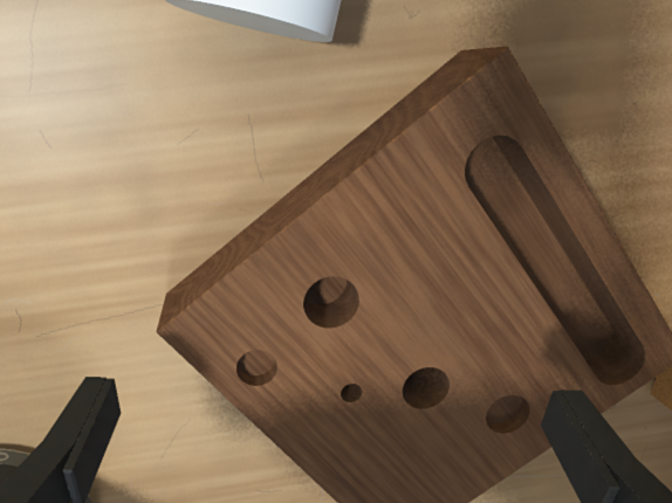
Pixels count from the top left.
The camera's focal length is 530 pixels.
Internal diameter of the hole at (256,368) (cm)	1.3
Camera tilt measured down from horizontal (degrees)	68
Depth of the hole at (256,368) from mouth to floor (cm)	0.6
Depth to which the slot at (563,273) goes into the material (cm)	1.7
